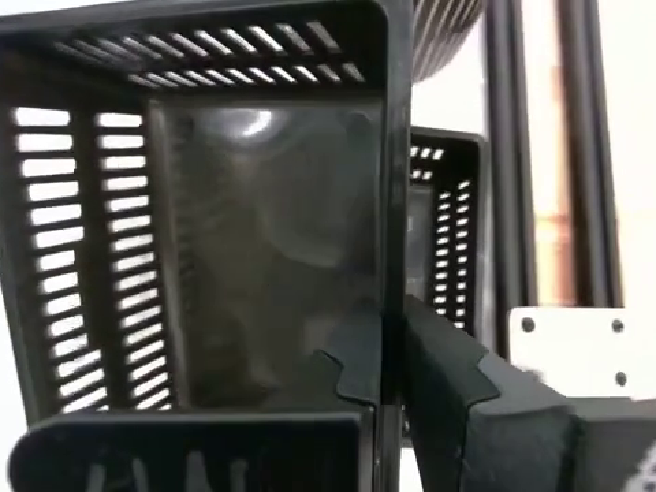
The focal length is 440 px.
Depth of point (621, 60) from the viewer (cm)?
28.0

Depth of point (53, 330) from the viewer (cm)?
14.5

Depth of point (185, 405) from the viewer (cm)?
18.7

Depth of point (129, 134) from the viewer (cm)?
16.6

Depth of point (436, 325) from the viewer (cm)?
8.5

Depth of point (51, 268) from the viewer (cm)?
14.3

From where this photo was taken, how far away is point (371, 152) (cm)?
15.5

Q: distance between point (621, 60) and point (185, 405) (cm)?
33.0

